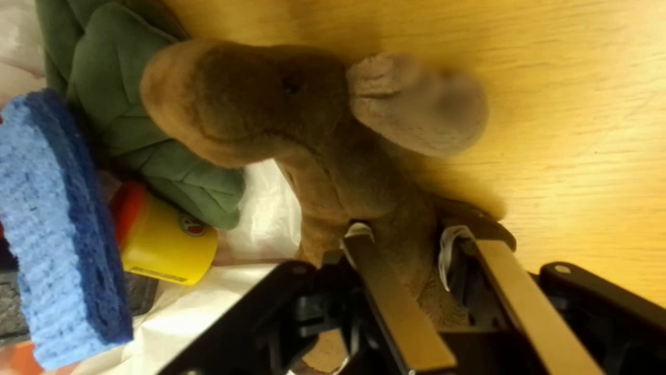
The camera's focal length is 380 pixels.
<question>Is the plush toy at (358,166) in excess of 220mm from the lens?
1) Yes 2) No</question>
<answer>2</answer>
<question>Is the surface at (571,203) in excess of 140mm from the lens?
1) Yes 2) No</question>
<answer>1</answer>
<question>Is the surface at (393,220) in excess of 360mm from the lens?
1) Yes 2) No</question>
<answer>2</answer>
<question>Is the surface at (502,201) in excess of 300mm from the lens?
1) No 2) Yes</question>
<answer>1</answer>
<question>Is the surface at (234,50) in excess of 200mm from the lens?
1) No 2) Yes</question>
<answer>1</answer>
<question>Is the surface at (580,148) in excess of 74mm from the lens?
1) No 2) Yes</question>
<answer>2</answer>
